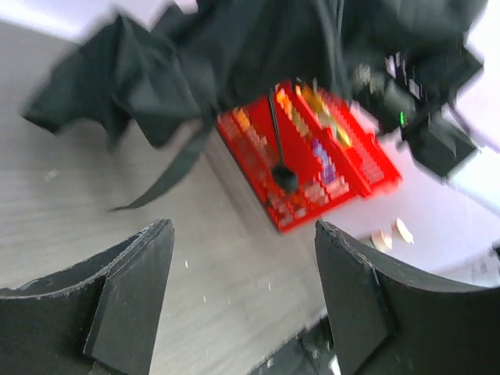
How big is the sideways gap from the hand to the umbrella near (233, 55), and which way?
1.1 cm left
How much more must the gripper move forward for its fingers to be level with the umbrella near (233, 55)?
About 20.3 cm
